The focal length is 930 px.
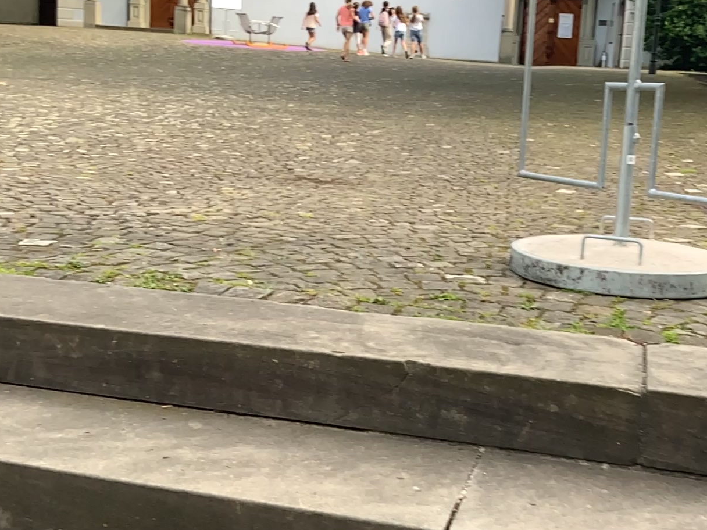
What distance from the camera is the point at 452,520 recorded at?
57.5 inches

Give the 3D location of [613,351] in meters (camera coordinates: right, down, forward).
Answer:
(0.52, 0.17, 1.83)

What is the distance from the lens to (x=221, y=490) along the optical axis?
1.55 m

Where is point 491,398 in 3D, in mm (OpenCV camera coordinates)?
(254, 246, 1713)

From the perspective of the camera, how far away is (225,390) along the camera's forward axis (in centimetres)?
187

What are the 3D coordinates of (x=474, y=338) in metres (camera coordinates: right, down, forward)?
(0.25, 0.15, 1.96)

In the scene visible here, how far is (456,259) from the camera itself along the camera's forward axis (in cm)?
295

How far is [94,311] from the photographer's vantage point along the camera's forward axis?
2.02 meters

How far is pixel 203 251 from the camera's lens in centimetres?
294

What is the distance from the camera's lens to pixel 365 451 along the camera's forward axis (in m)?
1.72

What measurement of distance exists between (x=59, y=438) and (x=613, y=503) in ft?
3.20

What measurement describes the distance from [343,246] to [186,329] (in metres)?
1.22

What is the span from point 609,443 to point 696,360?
0.86 ft

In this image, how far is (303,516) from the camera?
149 centimetres

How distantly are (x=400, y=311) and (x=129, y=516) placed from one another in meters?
0.84

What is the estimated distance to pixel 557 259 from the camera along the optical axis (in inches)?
99.4
